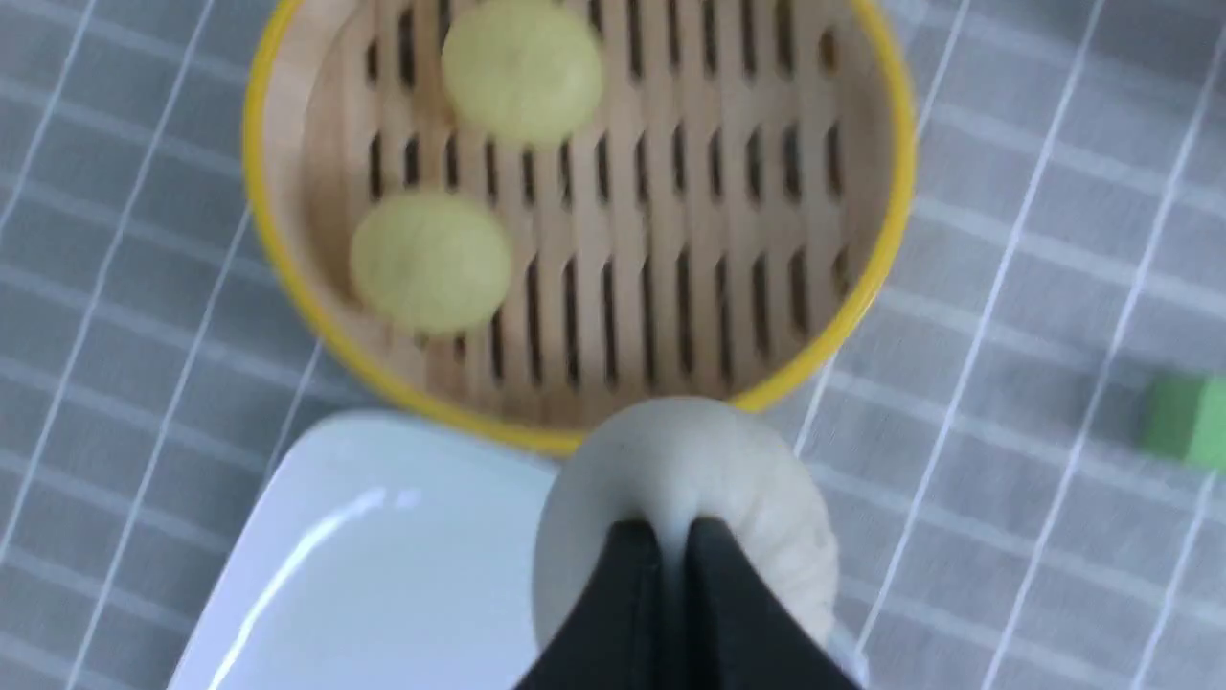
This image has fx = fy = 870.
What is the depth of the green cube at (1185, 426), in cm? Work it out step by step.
Physical span: about 3.2 cm
Opposite edges: (1183, 461), (1189, 375)
Span in the image = sqrt((1189 - 1183)^2 + (461 - 375)^2) = 86 px
Distance from the camera = focal length * physical span / span in the image = 870 * 3.2 / 86 = 32.4 cm
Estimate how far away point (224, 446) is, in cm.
36.7
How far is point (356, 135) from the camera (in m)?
0.323
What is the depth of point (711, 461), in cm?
11.6
